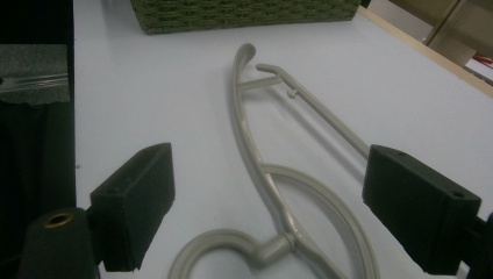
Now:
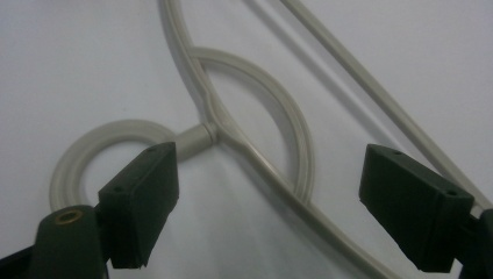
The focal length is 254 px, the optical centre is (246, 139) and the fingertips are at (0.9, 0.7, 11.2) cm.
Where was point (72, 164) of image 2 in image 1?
[183, 267]
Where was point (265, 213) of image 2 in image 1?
out of view
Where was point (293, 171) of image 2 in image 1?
[359, 276]
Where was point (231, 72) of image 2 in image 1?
[297, 184]
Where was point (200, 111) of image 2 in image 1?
[276, 221]
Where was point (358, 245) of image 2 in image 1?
out of view
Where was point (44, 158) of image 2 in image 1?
[160, 261]
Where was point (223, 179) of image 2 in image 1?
out of view
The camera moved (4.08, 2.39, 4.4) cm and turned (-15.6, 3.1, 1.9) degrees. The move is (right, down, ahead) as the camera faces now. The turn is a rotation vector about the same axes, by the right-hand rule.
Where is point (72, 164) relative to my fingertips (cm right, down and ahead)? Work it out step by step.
Same point in image 1: (183, 267)
Lens distortion: small
With the camera's turn undone = (183, 267) rotated by (15.6, -3.1, -1.9) degrees = (178, 192)
Shift in x = 178 - 72 = 106 px
Pixels from centre = 178 - 246 = -68 px
Depth = (focal length * move right - pixels from centre * move ahead) / shift = (254 * 4.08 - (-68) * 4.4) / 106 = (1036.32 - (-299.2)) / 106 = 1335.52 / 106 = 12.6 cm
Right of the camera = (x - centre x) * depth / focal length = (72 - 246) * 12.6 / 254 = -8.6 cm
Down from the camera = (y - centre y) * depth / focal length = (164 - 139) * 12.6 / 254 = 1.2 cm
From the fingertips = (right, down, depth) - fingertips = (-8.6, 1.2, 12.6) - (0.9, 0.7, 11.2) = (-9.5, 0.5, 1.4) cm
Would the fingertips close on that exact spot? no
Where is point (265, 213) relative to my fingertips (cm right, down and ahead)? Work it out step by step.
Same point in image 1: out of view, so can't triangulate
Estimated depth ~ 13.2 cm
Right of the camera = (x - centre x) * depth / focal length = (265 - 246) * 13.2 / 254 = 1.0 cm
Down from the camera = (y - centre y) * depth / focal length = (213 - 139) * 13.2 / 254 = 3.8 cm
From the fingertips = (right, down, depth) - fingertips = (1.0, 3.8, 13.2) - (0.9, 0.7, 11.2) = (0.1, 3.1, 2.0) cm
Would the fingertips close on that exact spot? no
